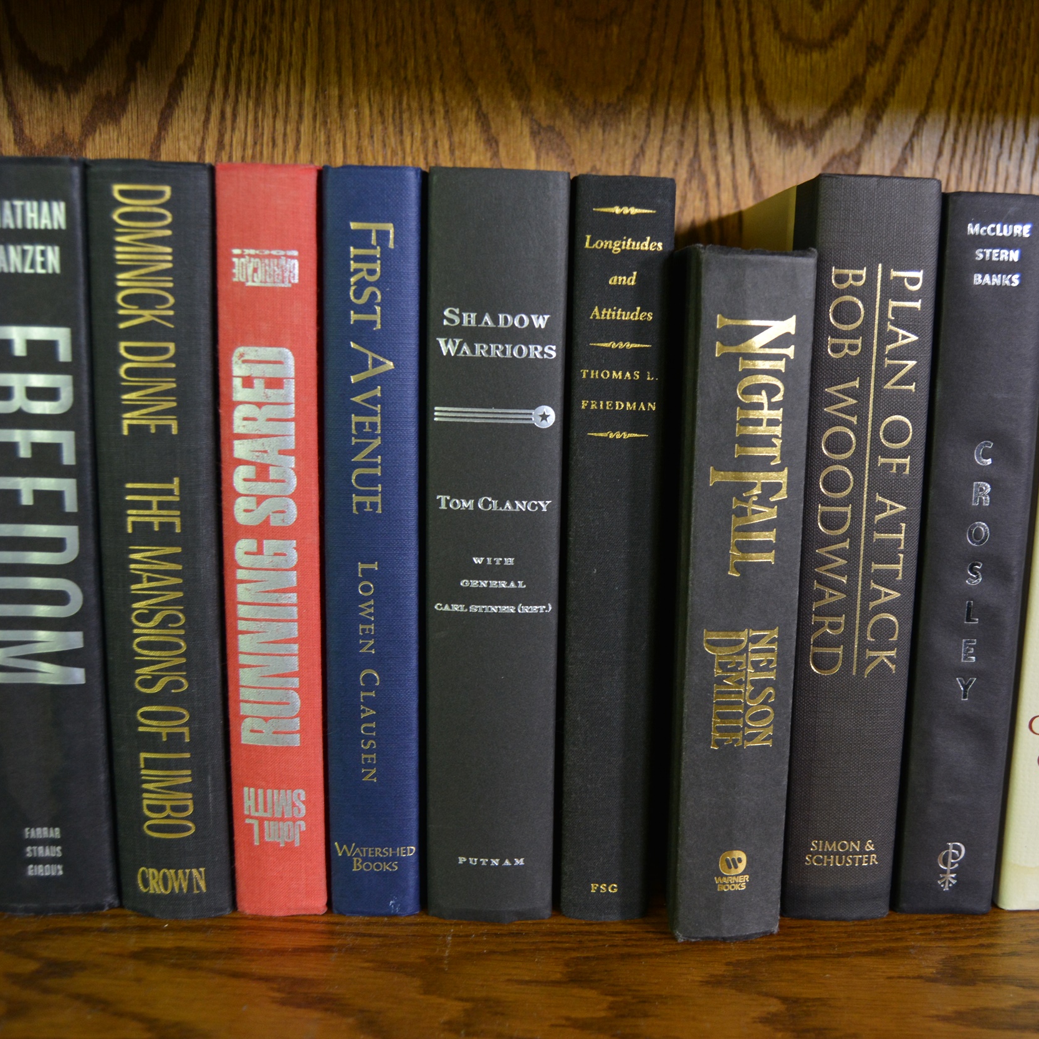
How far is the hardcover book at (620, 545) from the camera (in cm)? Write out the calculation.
Edge pixels: (625, 177), (606, 917)
Real size ≈ 27.9 cm
Size in pixels = √((625 − 606)² + (917 − 177)²) = 740 px
Focal length ≈ 1210 px
Depth = focal length × real size ÷ size in pixels = 1210 × 27.9 ÷ 740 = 45.6 cm
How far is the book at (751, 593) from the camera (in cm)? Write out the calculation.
Edge pixels: (751, 251), (729, 939)
Real size ≈ 25.2 cm
Size in pixels = √((751 − 729)² + (939 − 251)²) = 688 px
Depth = focal length × real size ÷ size in pixels = 1210 × 25.2 ÷ 688 = 44.3 cm
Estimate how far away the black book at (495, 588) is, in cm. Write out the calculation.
Edge pixels: (500, 170), (490, 920)
Real size ≈ 28.1 cm
Size in pixels = √((500 − 490)² + (920 − 170)²) = 750 px
Depth = focal length × real size ÷ size in pixels = 1210 × 28.1 ÷ 750 = 45.3 cm
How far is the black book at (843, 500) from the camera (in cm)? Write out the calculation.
Edge pixels: (838, 177), (838, 917)
Real size ≈ 28.3 cm
Size in pixels = 917 − 177 = 740 px
Depth = focal length × real size ÷ size in pixels = 1210 × 28.3 ÷ 740 = 46.3 cm
